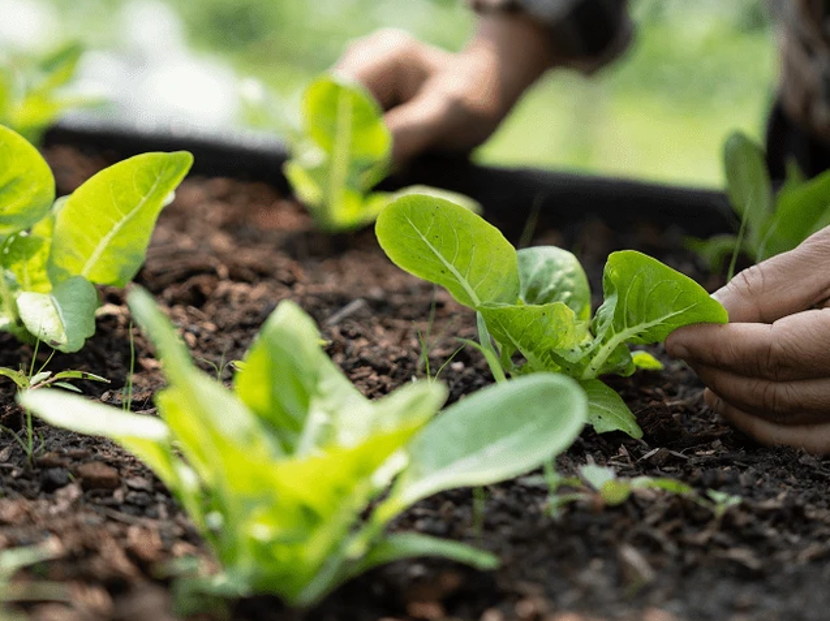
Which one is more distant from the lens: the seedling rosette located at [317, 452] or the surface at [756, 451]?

surface at [756, 451]

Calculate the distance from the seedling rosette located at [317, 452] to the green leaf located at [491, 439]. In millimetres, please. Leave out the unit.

47

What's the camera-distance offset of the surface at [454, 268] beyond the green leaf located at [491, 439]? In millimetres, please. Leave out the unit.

86

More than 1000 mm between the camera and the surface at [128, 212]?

No.

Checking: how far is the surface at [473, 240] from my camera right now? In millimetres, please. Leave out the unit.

557

